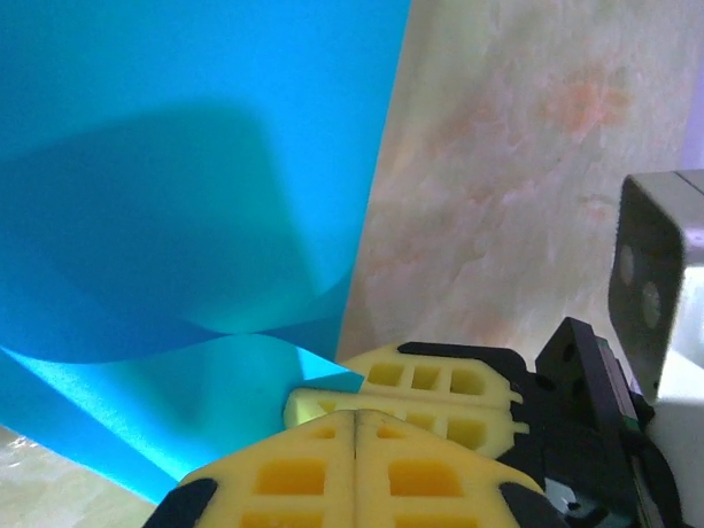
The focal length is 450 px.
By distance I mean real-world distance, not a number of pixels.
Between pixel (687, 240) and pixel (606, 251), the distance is 0.318 meters.
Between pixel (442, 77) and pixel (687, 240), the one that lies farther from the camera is pixel (442, 77).
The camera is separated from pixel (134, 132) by 0.094 meters.
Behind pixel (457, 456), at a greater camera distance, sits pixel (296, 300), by 0.062 meters.
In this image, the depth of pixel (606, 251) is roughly 0.363 meters.
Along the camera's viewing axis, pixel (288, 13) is 0.113 meters out.
